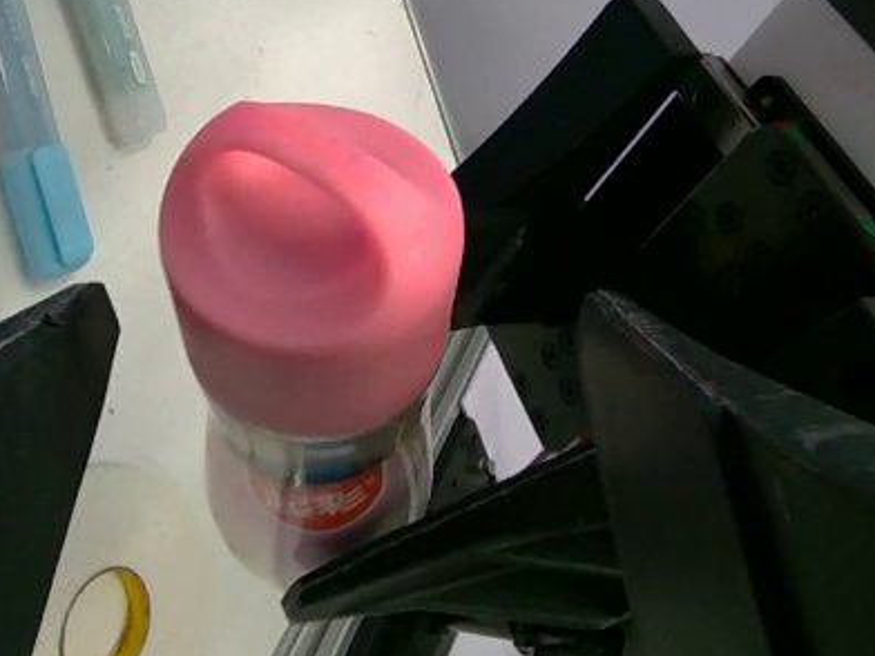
Operator: Putting the bottle at 313,224 and the white tape roll at 119,648 in a lunchbox without changing their sideways order in the image, on which side does the bottle at 313,224 end up: right or left?
Robot: right
Operator: To keep clear of the white tape roll at 119,648, should the operator jog the gripper to the right or left, as seen in the camera image?
Robot: right
Operator: If the rule is 'grab the bottle at 313,224 unless it is closer to the camera than the white tape roll at 119,648', should the bottle at 313,224 be grabbed?
Robot: no
